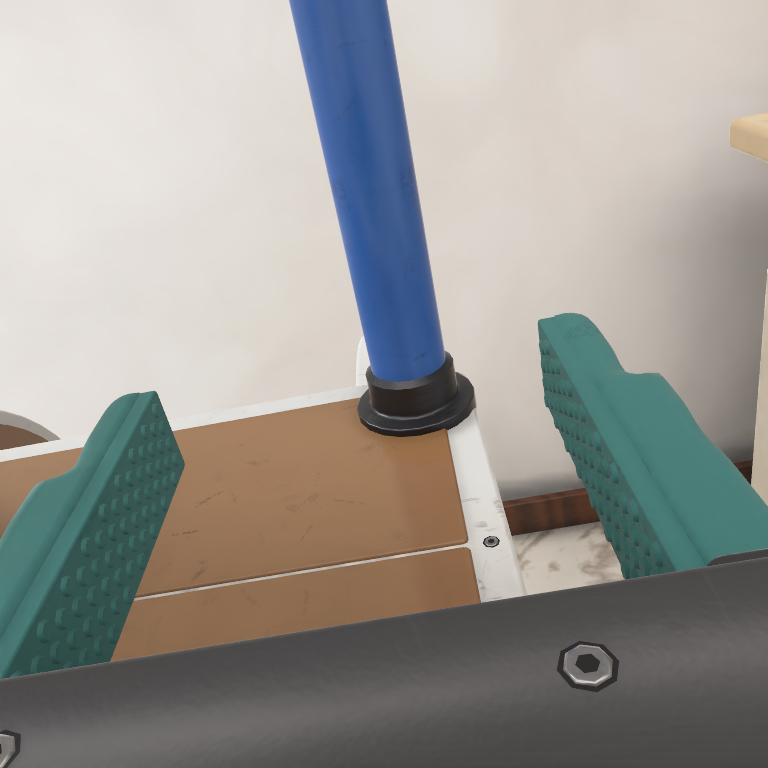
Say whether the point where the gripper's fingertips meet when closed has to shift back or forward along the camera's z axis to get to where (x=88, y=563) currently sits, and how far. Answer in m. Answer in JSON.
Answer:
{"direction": "back", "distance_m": 0.042}

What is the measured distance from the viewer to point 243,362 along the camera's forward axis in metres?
1.28

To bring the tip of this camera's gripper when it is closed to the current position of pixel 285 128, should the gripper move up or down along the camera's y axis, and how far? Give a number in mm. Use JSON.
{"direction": "up", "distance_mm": 395}

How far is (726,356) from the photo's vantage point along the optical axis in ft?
4.27

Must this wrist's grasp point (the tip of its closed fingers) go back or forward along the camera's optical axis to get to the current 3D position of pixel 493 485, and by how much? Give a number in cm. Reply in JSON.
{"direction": "forward", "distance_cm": 10.2}

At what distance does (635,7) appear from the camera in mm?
1024

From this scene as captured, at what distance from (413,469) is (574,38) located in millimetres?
980

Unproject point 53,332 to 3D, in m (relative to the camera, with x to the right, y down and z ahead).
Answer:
(-0.578, -0.090, 1.241)

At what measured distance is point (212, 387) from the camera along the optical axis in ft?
4.27

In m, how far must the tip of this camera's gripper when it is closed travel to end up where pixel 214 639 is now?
0.11

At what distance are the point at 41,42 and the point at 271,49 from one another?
33.0cm

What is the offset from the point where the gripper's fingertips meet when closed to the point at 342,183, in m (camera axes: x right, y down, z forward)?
(-0.008, -0.074, 0.100)

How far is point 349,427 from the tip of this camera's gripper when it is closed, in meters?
0.15

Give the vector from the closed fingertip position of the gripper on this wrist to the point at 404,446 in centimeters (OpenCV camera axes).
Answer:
(1.5, 2.3, 13.1)

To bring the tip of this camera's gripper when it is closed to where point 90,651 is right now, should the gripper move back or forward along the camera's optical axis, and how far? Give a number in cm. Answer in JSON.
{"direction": "back", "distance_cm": 4.7}

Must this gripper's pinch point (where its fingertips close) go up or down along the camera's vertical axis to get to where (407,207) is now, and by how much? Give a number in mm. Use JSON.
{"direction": "up", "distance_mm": 66}

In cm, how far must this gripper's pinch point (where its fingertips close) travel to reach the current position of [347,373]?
114.6

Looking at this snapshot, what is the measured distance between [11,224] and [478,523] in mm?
1151

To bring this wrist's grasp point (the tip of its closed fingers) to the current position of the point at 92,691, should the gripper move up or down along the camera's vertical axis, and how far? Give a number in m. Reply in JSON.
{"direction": "down", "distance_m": 0.026}

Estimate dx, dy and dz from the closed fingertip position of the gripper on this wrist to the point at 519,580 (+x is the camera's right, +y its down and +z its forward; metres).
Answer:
(0.047, 0.057, 0.061)
